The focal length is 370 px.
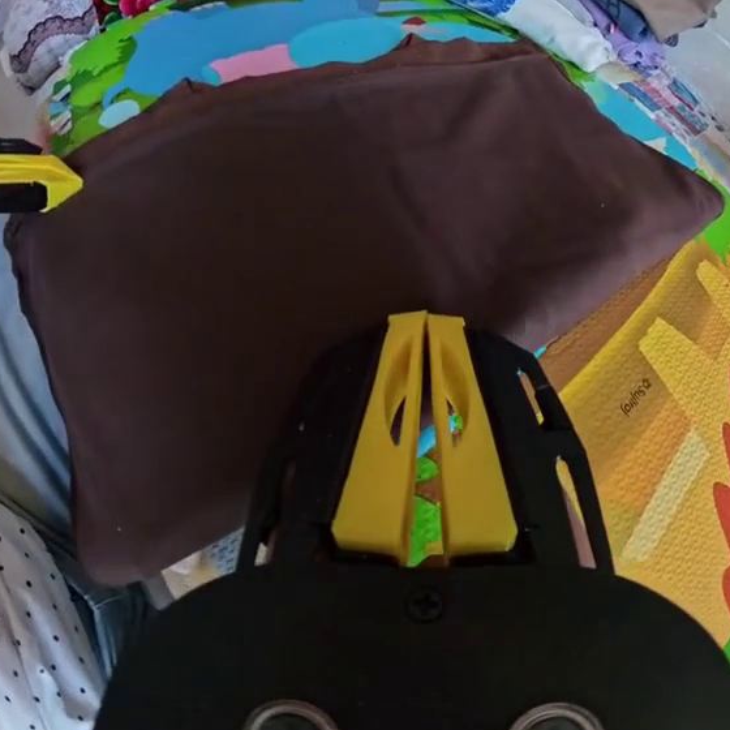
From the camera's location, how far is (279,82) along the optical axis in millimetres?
303

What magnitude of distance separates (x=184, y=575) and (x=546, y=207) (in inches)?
14.69

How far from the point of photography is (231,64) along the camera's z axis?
35.3cm

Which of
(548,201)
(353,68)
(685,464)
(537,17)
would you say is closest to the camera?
(685,464)

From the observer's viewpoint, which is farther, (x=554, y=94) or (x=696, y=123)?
(x=696, y=123)

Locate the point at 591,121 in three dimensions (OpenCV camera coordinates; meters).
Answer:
(0.265, -0.292, 0.324)

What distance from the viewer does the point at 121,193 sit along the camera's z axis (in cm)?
23.8

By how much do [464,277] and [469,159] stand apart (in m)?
0.128

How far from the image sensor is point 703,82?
17.02 inches

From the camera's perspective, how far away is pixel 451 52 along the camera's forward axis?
1.156ft

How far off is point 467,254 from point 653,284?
0.654 ft

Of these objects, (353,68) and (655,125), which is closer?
(353,68)

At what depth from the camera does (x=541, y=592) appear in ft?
0.152

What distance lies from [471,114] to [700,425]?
1.197 feet

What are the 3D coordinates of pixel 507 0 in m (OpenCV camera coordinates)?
(0.220, -0.628, 0.403)

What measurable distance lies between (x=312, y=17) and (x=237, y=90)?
0.285 meters

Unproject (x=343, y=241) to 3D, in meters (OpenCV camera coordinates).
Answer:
(-0.016, -0.080, 0.233)

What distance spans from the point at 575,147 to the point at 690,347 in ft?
0.776

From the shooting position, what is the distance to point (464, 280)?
0.235 m

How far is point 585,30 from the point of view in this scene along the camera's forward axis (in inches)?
14.51

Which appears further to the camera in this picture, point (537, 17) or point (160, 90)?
point (537, 17)

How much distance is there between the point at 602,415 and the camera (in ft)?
0.739

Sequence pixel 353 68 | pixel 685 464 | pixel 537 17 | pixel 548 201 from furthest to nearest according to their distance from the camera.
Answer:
pixel 537 17, pixel 353 68, pixel 548 201, pixel 685 464
